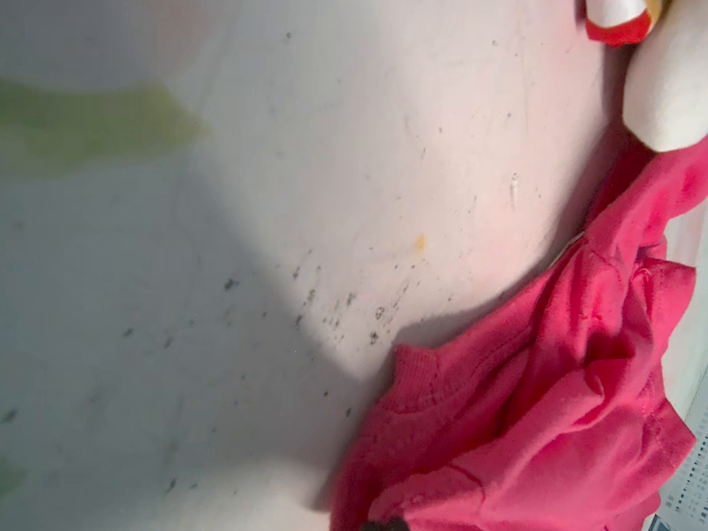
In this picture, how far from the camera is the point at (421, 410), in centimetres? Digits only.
12.1
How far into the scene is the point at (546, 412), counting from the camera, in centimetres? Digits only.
12.9
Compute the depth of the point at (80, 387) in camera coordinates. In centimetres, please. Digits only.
6.8
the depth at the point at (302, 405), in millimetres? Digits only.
99
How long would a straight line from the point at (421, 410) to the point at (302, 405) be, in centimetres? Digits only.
4.1
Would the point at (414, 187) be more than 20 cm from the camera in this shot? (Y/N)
N
